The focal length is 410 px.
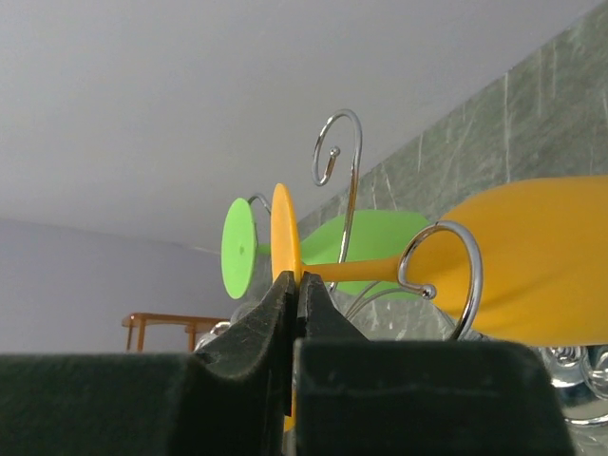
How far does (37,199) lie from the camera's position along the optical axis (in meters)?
0.800

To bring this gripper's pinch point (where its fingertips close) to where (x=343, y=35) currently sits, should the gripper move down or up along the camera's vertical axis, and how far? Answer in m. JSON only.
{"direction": "up", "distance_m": 0.242}

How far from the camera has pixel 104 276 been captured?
0.927 meters

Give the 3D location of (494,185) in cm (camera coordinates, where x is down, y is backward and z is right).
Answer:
(-5.4, -51.3, 24.2)

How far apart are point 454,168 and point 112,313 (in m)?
0.763

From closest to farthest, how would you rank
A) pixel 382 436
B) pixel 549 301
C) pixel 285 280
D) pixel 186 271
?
pixel 382 436 → pixel 285 280 → pixel 549 301 → pixel 186 271

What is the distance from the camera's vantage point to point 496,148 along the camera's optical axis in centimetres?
51.9

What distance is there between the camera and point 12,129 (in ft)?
2.019

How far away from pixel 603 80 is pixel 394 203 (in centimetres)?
31.8

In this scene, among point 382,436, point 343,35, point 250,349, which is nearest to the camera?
point 382,436

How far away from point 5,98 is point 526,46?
676 mm

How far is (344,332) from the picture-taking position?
8.6 cm

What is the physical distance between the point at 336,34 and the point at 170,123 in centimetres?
28.2

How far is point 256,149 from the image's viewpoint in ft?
2.232

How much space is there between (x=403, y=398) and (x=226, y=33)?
1.669 ft

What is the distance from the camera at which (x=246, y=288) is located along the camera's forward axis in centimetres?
29.3

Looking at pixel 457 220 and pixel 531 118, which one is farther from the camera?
pixel 531 118

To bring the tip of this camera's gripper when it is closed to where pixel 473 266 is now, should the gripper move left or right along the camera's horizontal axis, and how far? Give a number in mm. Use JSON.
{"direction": "right", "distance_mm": 67}

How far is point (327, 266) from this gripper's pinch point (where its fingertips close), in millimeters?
18

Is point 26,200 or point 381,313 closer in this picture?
point 381,313

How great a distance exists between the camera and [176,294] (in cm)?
100.1

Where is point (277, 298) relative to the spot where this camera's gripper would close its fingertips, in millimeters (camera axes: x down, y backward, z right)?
(1, 39, -7)

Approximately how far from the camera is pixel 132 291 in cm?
94.9

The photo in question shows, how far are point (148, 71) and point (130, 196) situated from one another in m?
0.343

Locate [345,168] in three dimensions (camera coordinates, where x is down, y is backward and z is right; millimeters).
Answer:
(-106, -735, 74)

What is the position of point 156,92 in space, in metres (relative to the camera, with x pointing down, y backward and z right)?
(-0.181, -0.556, -0.197)

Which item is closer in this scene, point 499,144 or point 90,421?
point 90,421
